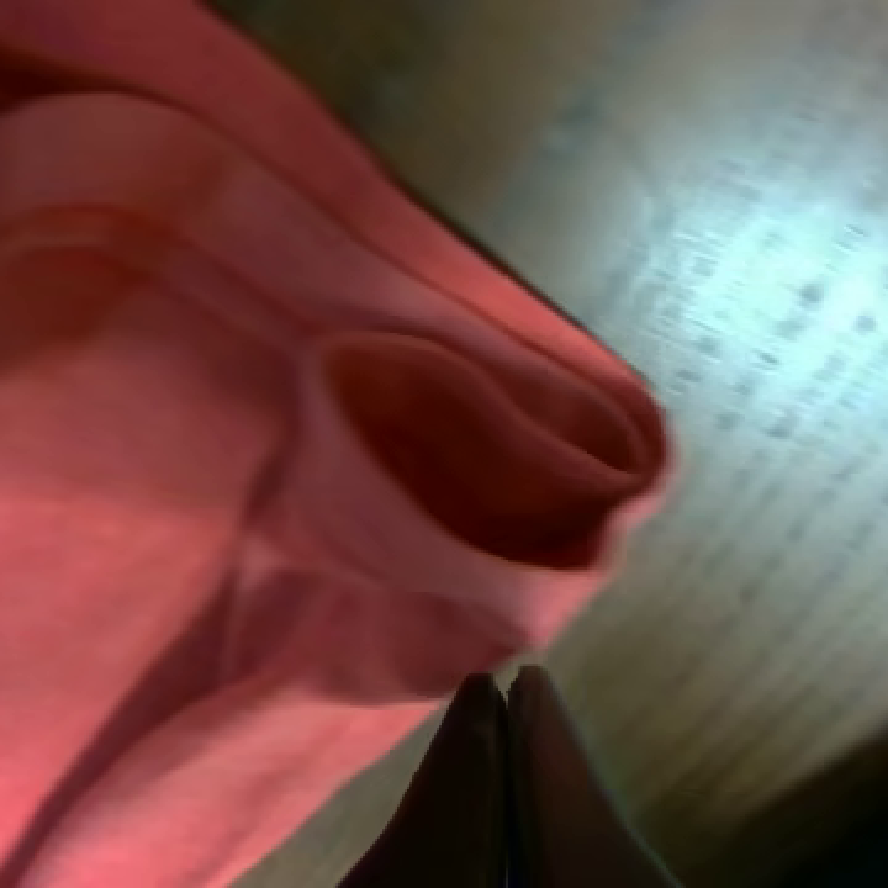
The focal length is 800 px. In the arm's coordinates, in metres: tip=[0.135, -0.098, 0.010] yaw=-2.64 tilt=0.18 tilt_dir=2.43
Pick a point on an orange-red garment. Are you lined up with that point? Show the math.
Orange-red garment: pixel (188, 467)
Going straight down, the gripper lands at: (489, 579)
Offset right in the picture ≈ -0.037 m
Offset up in the picture ≈ 0.024 m
Picture right, in the arm's axes = (cos(yaw), sin(yaw)) = (cos(-2.64), sin(-2.64)) = (-0.877, -0.481)
Picture up, in the arm's axes = (-sin(yaw), cos(yaw)) = (0.481, -0.877)
Move = offset right × picture right + offset up × picture up = -0.037 × (-0.877, -0.481) + 0.024 × (0.481, -0.877) = (0.044, -0.003) m
Target = tip + move = (0.135, -0.098) + (0.044, -0.003) = (0.179, -0.101) m
Distance to move = √(0.044² + (-0.003)²) = 0.044 m
Lined up (within 0.02 m)? 0.044 ≥ 0.02, so no
